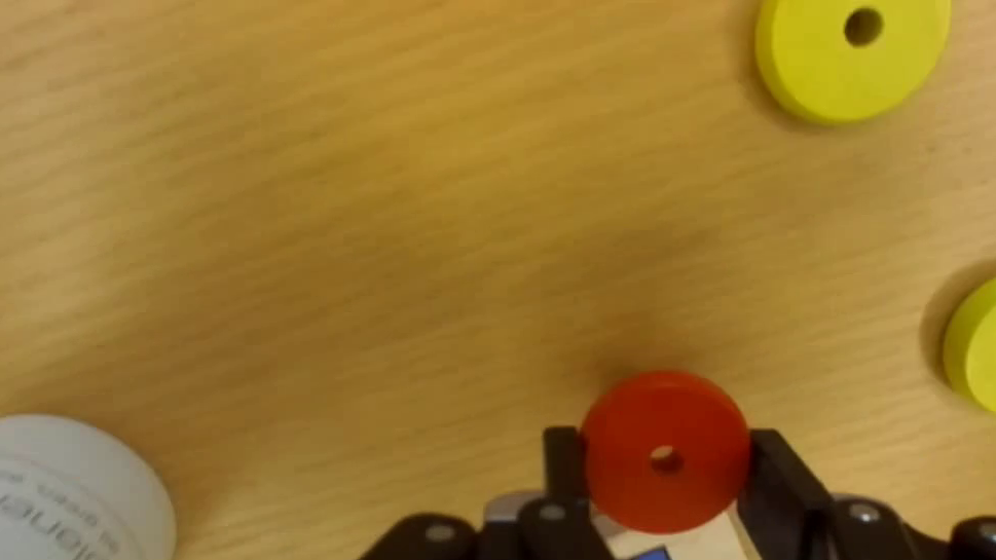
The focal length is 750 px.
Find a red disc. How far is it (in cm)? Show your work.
Pixel: (663, 424)
Edges: (585, 460), (749, 445)
Size in the image = sqrt((749 - 585)^2 + (460 - 445)^2) = 165 px
True size: about 3.4 cm
Depth = focal length * true size / size in the image = 750 * 3.4 / 165 = 15.5 cm
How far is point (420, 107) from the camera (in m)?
0.160
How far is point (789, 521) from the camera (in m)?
0.138
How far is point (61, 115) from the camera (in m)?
0.159
